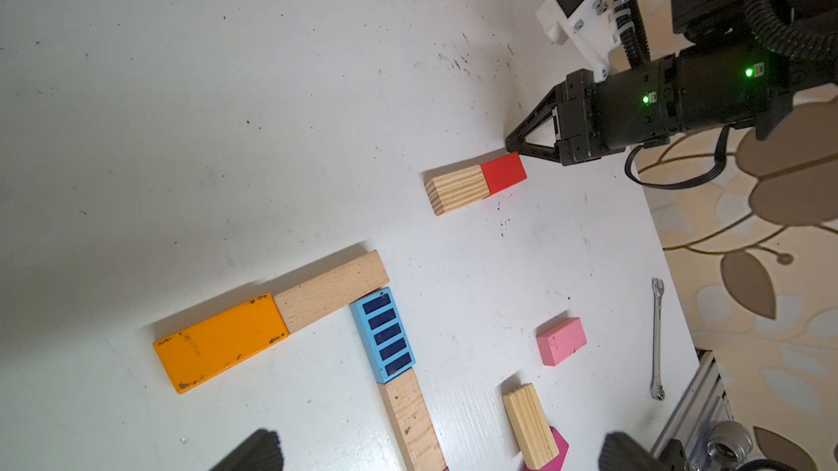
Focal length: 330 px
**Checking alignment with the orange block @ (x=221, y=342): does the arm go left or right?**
Left.

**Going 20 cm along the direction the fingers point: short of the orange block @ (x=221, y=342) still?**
No.

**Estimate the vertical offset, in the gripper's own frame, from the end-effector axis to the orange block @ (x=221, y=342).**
3.1 cm down.

